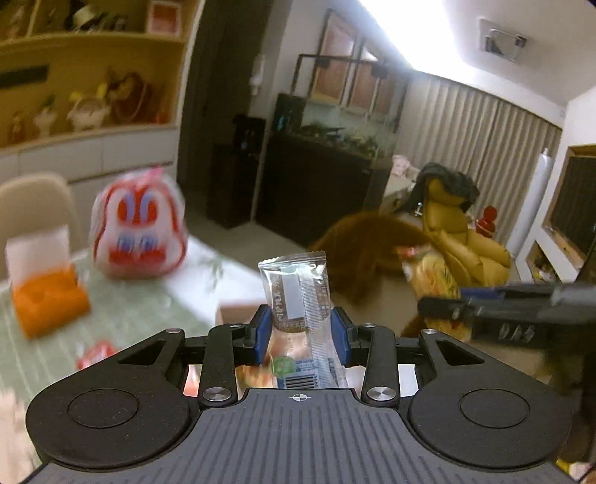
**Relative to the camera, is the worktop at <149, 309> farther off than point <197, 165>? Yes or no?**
No

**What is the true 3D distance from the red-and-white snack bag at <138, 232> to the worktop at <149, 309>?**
Approximately 0.15 meters

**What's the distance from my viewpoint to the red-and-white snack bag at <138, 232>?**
Approximately 0.47 meters

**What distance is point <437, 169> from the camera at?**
Approximately 1.78 meters

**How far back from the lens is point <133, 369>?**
Approximately 0.06 meters

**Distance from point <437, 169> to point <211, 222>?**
Approximately 1.95 meters

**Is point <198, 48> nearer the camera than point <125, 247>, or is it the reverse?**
Point <125, 247>

